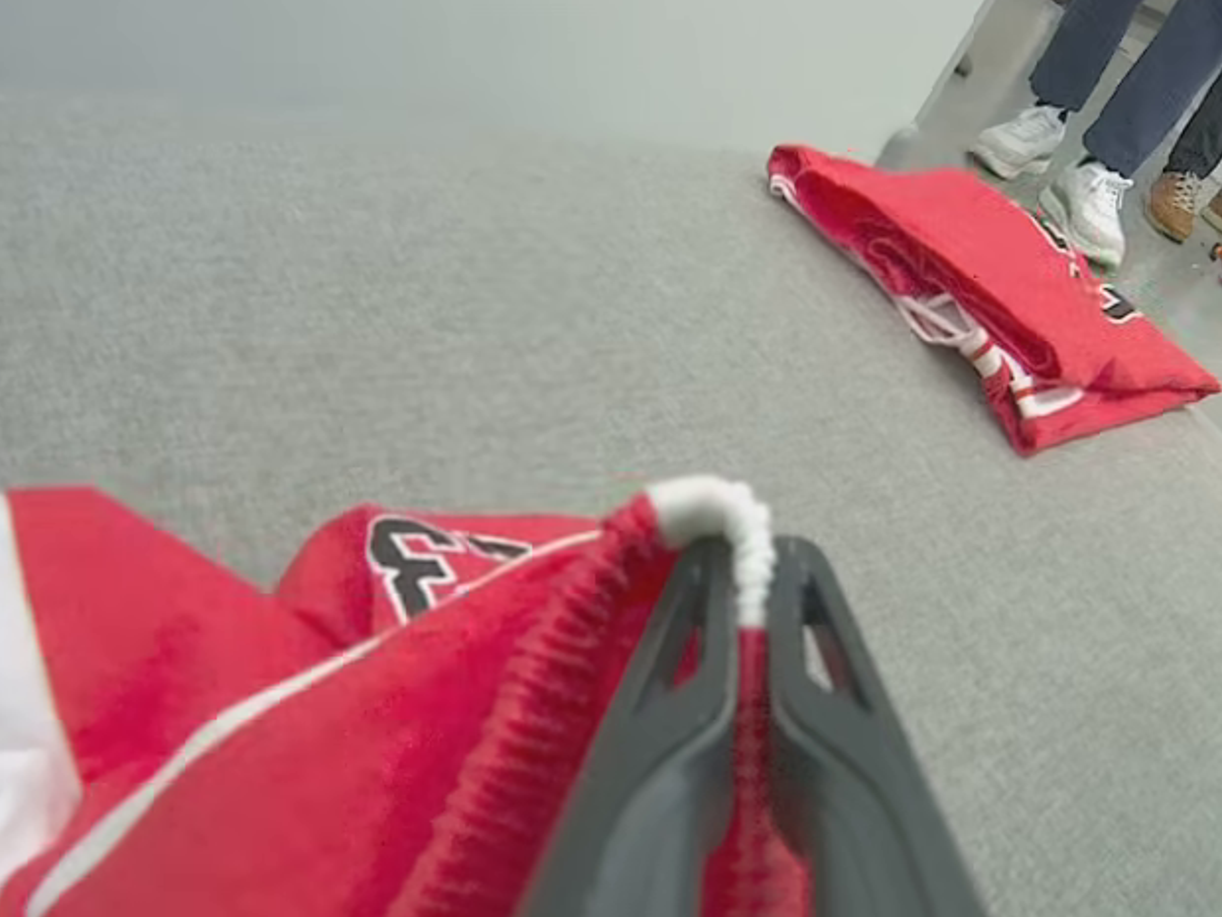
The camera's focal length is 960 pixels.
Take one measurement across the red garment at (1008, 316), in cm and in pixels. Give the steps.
Actual span ≈ 18.8 cm
Edge pixels: (832, 156), (1125, 422)
Span in pixels = √((1125 − 832)² + (422 − 156)²) = 396 px
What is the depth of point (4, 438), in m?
0.194
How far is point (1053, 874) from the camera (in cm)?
24.4
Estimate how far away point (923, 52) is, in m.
1.015
